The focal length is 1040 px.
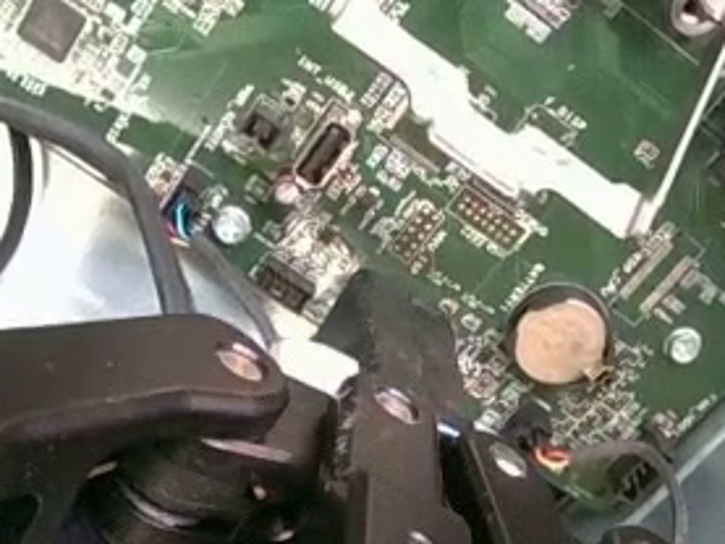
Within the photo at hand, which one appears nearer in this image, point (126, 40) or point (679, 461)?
point (126, 40)

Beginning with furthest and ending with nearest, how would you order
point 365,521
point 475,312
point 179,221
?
point 475,312, point 179,221, point 365,521

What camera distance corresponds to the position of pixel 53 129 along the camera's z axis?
20.9 centimetres

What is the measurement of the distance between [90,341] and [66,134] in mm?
114

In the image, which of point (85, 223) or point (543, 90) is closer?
point (543, 90)

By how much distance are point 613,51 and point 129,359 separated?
0.138m

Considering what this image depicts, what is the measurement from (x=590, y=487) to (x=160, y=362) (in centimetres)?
16.1

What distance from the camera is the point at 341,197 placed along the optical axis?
22.3 centimetres

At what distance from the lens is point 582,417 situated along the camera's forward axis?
0.239 meters

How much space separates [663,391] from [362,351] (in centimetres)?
11.2

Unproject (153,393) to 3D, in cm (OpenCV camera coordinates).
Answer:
(-2.1, 1.2, 10.2)

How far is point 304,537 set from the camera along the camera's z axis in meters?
0.105

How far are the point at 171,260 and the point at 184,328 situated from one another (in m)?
0.077

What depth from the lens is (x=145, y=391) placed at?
0.102 metres

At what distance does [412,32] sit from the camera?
21.1 cm

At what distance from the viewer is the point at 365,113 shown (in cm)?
21.7

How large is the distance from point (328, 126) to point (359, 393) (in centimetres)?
9.0

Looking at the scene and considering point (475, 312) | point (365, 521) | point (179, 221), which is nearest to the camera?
point (365, 521)

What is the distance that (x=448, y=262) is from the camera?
0.228 m

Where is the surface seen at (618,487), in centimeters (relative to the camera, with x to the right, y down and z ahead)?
(6.0, 5.1, 24.4)

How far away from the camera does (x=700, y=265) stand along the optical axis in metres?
0.226

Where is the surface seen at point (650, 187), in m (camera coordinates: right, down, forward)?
(0.059, -0.017, 0.221)

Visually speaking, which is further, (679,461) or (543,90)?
(679,461)
